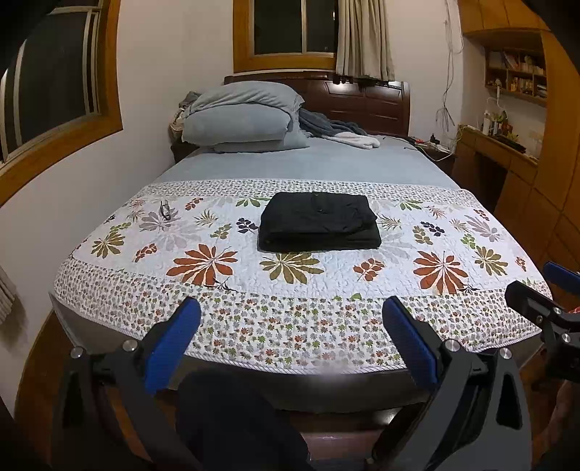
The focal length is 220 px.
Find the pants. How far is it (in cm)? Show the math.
Pixel: (319, 222)
Edge pixels: (260, 222), (376, 221)
Apparent size = √((376 − 260)² + (222 − 221)²) = 116 px
True size ≈ 31.9 cm
Depth = focal length × true size / apparent size = 220 × 31.9 / 116 = 60.5 cm
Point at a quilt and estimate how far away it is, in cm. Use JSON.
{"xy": [399, 268], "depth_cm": 50.3}
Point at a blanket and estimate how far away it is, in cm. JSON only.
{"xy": [336, 129], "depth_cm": 154.0}
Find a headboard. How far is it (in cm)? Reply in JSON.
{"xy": [366, 103], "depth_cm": 174.8}
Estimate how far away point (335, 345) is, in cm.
36.6
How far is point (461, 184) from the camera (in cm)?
191.9
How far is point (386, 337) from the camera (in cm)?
36.6
